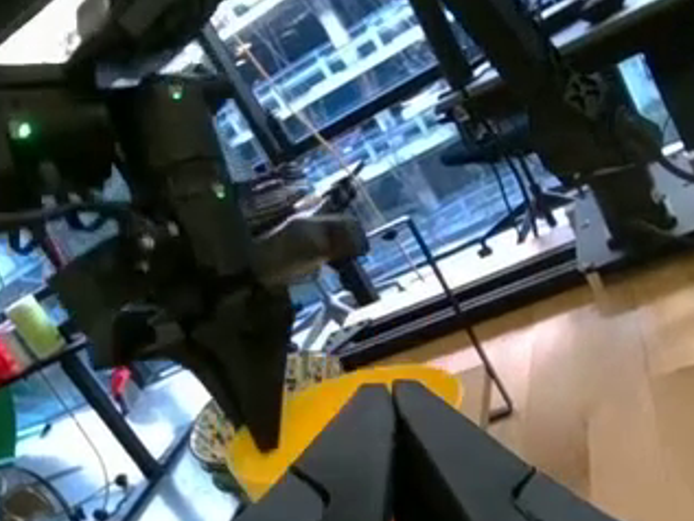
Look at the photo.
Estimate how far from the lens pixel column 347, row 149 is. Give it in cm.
332.6 centimetres
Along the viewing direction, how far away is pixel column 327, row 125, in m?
3.320 metres
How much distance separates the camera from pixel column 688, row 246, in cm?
65.6 centimetres
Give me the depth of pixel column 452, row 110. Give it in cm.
125.4 centimetres
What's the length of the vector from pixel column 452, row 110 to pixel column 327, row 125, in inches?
83.3 inches
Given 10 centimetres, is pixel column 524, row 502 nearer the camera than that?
yes
